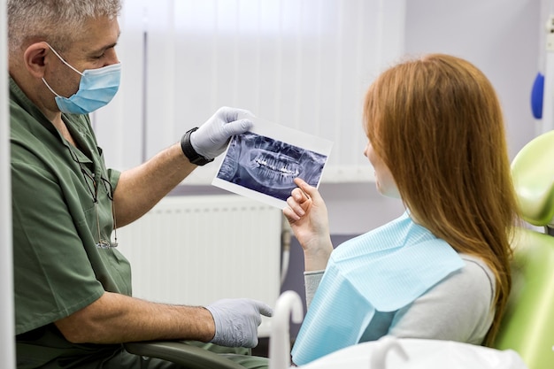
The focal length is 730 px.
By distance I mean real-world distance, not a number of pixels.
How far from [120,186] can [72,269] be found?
0.54 metres

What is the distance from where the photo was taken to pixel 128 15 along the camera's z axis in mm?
2502

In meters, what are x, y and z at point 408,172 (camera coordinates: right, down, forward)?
(0.22, -0.02, 1.21)

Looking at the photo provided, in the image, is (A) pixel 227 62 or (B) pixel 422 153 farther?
(A) pixel 227 62

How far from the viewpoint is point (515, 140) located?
3.05 m

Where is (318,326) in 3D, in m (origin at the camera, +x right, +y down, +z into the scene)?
(0.07, 0.25, 1.28)

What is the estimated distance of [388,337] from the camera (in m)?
0.83

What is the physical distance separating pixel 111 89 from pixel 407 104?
30.4 inches

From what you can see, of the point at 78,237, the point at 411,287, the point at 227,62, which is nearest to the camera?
the point at 411,287

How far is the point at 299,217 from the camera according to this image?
1531 mm

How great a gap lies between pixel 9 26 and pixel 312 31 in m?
1.38

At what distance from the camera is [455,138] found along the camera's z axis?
1.18 metres

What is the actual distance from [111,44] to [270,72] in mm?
1114

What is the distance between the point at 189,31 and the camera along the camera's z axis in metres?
2.58

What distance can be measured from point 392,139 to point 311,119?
1549 mm

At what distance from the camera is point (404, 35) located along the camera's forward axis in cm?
288

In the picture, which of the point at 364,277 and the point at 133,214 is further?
the point at 133,214

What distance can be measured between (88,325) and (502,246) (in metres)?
0.77

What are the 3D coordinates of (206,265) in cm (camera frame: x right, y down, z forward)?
(-26, 29, 269)

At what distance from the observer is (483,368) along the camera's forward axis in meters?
0.90

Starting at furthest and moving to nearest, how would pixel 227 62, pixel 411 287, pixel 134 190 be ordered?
pixel 227 62 > pixel 134 190 > pixel 411 287

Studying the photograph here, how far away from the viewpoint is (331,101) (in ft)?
9.03

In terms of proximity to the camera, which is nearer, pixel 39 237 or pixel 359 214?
pixel 39 237
